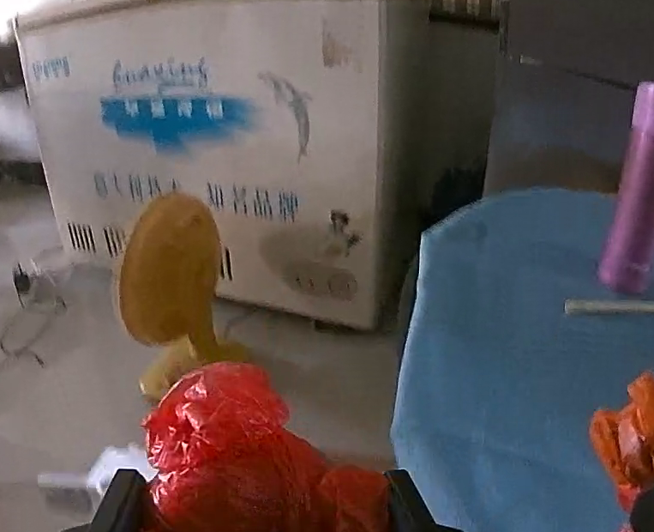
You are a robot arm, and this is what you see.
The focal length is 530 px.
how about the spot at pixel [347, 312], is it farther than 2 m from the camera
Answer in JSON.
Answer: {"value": false}
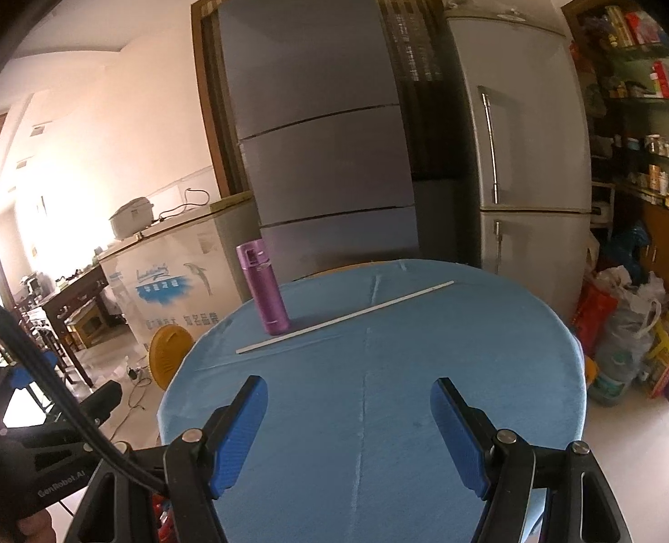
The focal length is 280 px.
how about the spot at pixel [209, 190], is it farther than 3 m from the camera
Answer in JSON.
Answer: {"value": false}
